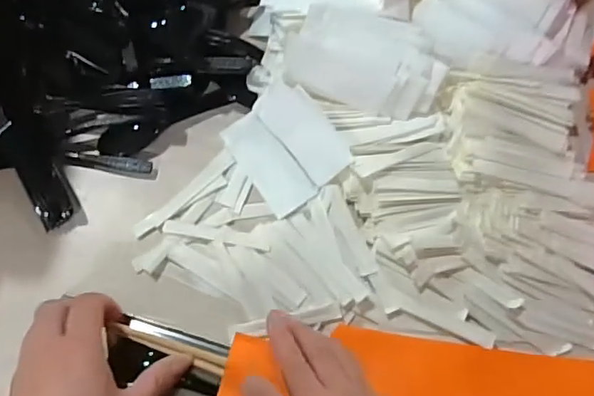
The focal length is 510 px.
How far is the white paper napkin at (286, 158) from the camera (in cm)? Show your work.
Edge pixels: (262, 93), (332, 182)
Physical span: about 10.2 cm
Apparent span = sqrt((332 - 262)^2 + (182 - 93)^2) = 113 px
Depth = focal length * physical span / apparent span = 510 * 10.2 / 113 = 46.0 cm
